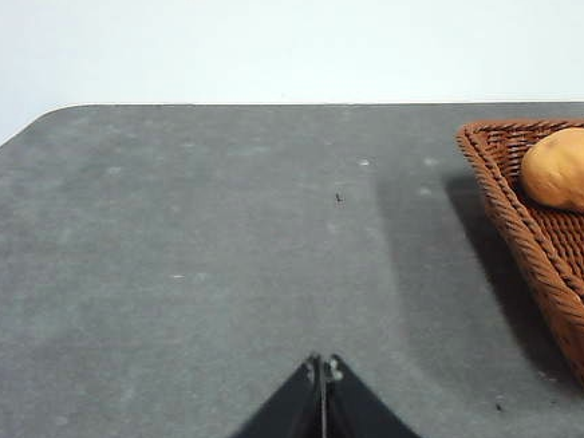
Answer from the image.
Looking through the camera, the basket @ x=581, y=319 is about 256 mm away.
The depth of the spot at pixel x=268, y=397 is 299 mm.
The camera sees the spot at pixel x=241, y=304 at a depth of 371 mm.
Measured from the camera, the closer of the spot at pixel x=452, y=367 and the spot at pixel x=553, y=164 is the spot at pixel x=452, y=367.
